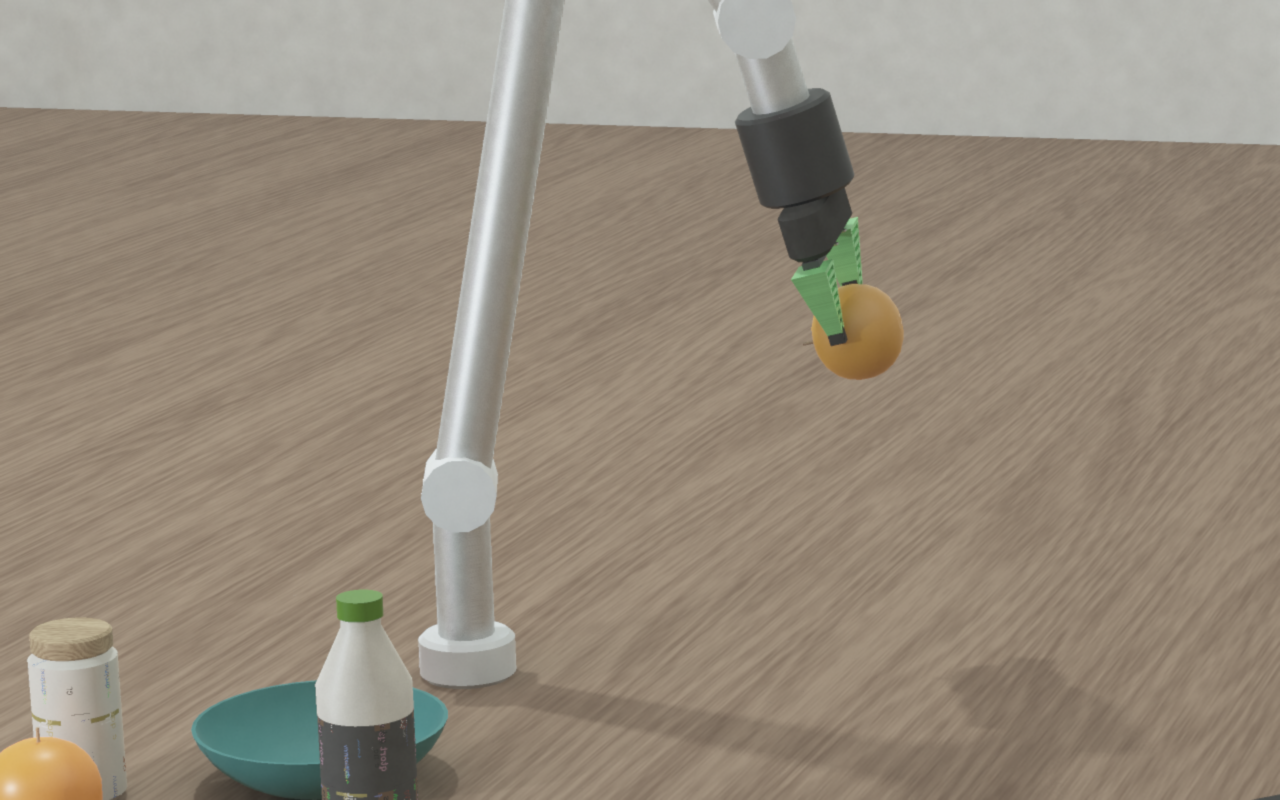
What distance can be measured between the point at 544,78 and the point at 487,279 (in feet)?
0.52

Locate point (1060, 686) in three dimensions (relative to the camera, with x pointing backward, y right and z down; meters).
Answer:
(-2.402, 0.320, 0.218)

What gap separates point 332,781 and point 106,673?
0.789ft

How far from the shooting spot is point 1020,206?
4423mm

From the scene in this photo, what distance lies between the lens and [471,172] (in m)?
4.86

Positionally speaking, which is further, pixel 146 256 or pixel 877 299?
pixel 146 256

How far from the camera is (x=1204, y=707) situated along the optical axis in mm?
2345

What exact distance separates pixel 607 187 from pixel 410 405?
1372 mm

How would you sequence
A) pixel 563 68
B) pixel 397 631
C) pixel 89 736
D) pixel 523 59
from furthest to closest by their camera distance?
pixel 563 68
pixel 397 631
pixel 523 59
pixel 89 736

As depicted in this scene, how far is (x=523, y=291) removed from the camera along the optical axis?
155.28 inches

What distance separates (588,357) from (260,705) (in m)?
1.30

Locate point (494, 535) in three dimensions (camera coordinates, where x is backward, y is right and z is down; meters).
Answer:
(-2.860, -0.132, 0.123)

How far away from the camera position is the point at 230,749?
226.6cm

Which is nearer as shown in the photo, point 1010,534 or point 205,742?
point 205,742

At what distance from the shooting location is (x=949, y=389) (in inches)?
132.31

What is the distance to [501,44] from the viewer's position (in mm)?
2349

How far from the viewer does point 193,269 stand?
4.15 metres
